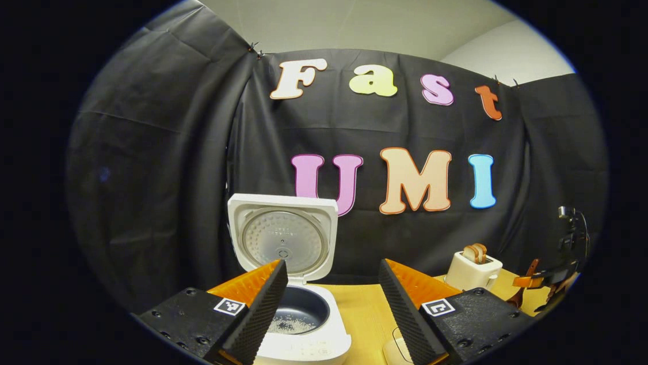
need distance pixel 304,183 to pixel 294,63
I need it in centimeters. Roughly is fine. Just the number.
82
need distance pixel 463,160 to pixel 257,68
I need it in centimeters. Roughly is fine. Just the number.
130
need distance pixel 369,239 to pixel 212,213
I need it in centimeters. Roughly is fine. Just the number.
67
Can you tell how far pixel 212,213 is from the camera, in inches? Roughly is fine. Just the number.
25
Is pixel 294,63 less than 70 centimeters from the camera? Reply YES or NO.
NO.
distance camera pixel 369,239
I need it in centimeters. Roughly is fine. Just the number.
74
